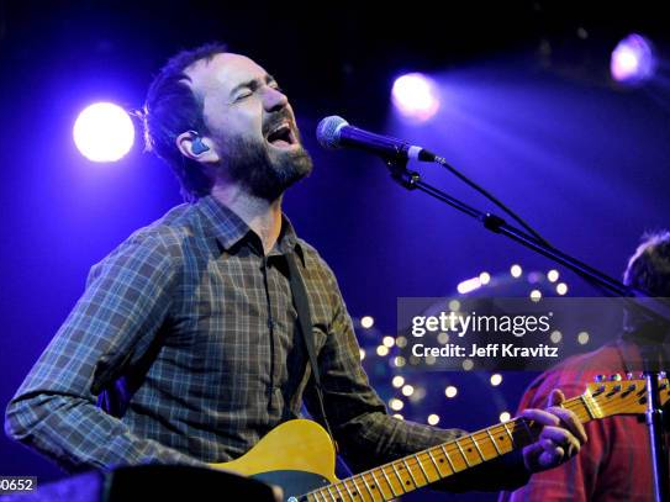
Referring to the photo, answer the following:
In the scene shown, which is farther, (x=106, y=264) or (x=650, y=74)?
(x=650, y=74)

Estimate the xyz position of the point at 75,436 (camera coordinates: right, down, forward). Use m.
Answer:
(-0.68, 0.49, 2.23)

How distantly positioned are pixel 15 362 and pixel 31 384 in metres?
2.47

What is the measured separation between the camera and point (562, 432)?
2.54 m

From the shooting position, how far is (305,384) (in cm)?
285

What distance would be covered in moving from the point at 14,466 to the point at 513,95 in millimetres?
3792

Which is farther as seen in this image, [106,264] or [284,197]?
[284,197]

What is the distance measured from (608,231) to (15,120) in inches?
144

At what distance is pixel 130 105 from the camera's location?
4.86 m

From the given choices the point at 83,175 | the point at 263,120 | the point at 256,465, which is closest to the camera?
the point at 256,465

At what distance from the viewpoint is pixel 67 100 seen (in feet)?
15.6

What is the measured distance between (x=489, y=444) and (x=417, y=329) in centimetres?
247

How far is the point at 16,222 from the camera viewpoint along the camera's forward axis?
4.64 m

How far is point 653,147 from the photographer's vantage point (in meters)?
5.56

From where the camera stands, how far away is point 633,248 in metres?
5.44

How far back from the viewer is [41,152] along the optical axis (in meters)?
4.71

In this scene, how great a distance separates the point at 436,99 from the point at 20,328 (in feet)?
9.53

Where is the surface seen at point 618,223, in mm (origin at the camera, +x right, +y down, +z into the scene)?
(1830, -175, 5500)

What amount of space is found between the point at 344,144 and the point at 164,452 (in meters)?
1.04

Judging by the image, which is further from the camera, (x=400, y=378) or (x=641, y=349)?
(x=400, y=378)

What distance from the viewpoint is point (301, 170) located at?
2.92 m

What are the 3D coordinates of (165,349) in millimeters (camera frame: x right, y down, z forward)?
(-506, 296, 2546)

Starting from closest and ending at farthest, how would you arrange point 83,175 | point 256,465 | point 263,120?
1. point 256,465
2. point 263,120
3. point 83,175
